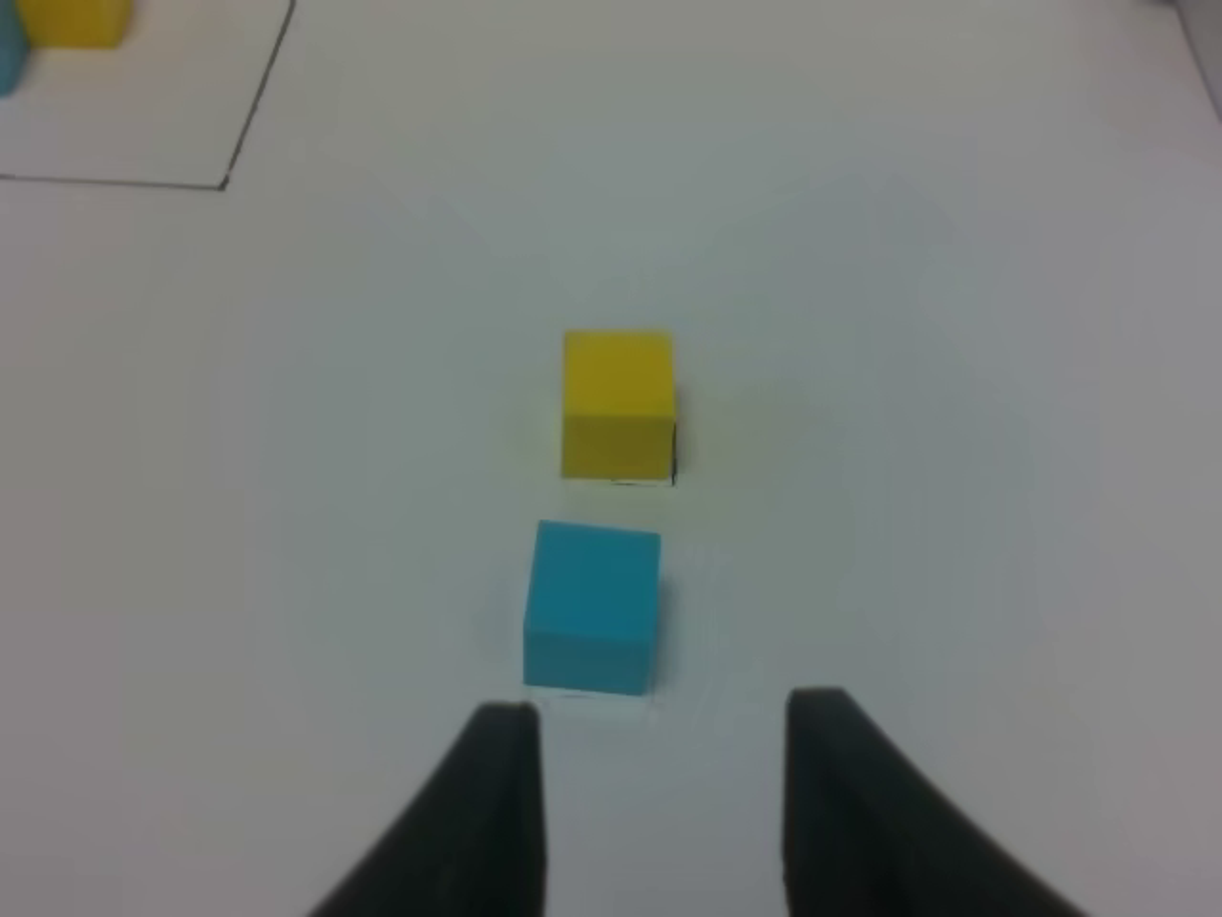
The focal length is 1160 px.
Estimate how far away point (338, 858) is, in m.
0.344
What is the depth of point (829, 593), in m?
0.415
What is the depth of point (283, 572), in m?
0.402
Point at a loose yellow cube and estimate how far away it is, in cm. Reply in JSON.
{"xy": [615, 402], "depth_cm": 41.4}
